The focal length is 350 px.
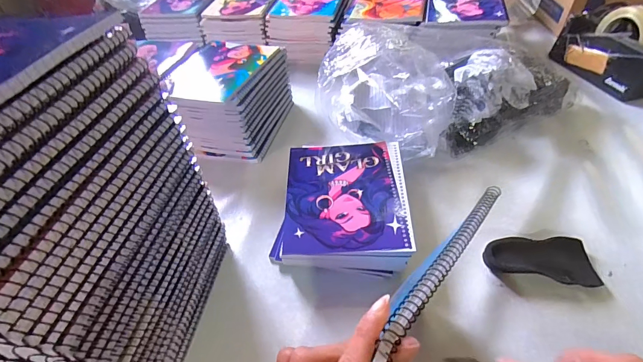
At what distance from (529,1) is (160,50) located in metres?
0.90

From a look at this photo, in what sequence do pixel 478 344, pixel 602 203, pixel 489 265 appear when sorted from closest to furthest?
pixel 478 344 < pixel 489 265 < pixel 602 203

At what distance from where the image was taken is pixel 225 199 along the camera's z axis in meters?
0.53

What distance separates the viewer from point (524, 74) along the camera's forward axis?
0.55 meters

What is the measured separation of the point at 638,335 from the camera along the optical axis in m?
0.34

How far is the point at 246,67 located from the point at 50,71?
42.6 cm

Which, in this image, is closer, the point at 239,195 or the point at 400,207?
the point at 400,207

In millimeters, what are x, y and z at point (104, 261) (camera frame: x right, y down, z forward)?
(-148, 55, 236)

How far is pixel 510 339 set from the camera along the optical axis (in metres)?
0.35

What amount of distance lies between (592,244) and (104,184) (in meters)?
0.51

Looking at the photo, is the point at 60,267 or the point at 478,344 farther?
the point at 478,344

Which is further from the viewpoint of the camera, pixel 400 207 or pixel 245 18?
pixel 245 18

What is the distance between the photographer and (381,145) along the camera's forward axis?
527 mm

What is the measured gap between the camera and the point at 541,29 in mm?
816

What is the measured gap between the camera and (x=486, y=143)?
0.57 m

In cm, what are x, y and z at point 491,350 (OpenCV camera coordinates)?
(16.8, 16.7, 34.2)

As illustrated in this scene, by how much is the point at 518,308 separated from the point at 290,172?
0.32 m

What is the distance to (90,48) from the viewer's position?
219 millimetres

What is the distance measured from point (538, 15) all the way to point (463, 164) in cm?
57.9

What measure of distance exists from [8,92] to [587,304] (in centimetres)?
51.3

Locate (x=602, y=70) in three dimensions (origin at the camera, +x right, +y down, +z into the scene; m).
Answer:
(0.510, -0.201, 0.631)

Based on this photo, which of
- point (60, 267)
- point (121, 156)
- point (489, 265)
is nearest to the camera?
point (60, 267)

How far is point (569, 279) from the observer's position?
383 millimetres
